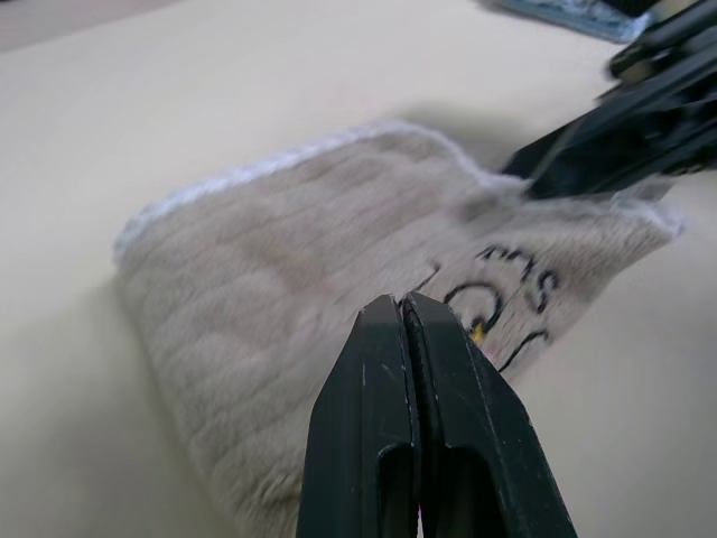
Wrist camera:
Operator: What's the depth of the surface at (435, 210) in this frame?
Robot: roughly 7.1 inches
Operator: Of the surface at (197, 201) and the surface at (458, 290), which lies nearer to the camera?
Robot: the surface at (458, 290)
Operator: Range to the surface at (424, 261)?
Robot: roughly 6.2 inches
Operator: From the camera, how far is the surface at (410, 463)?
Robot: roughly 2.4 inches
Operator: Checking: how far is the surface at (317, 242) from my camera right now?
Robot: roughly 6.5 inches
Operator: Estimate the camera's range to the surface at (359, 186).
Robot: roughly 7.6 inches
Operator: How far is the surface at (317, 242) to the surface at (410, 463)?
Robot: roughly 4.4 inches
